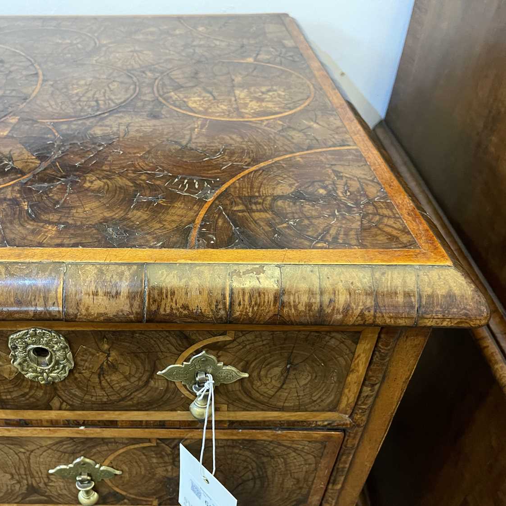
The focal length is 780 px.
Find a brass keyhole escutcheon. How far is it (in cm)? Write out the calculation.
Location: (41, 355)
Edge pixels: (9, 338), (69, 369)
Apparent size = sqrt((69 - 9)^2 + (369 - 338)^2) = 68 px
Real size: about 4.8 cm
Depth = focal length * real size / apparent size = 780 * 4.8 / 68 = 55.1 cm
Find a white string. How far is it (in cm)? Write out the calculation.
Location: (203, 435)
Edge pixels: (206, 482), (209, 374)
Apparent size = sqrt((209 - 206)^2 + (482 - 374)^2) = 108 px
Real size: about 7.8 cm
Depth = focal length * real size / apparent size = 780 * 7.8 / 108 = 56.3 cm
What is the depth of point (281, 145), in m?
0.63
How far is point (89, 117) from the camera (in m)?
0.67
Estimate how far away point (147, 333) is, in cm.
55.0
